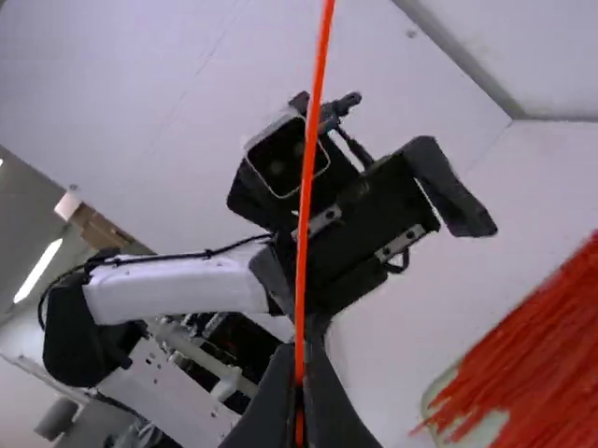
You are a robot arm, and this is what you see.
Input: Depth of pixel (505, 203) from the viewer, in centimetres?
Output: 65.8 cm.
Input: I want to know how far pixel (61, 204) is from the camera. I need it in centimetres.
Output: That's 282.6 cm.
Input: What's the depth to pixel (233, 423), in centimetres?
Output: Looks like 46.5 cm.
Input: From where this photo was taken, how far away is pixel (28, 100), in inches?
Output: Estimated at 31.0 in.
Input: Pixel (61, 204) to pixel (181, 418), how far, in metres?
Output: They're about 2.984 m apart.
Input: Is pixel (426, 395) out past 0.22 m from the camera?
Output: yes
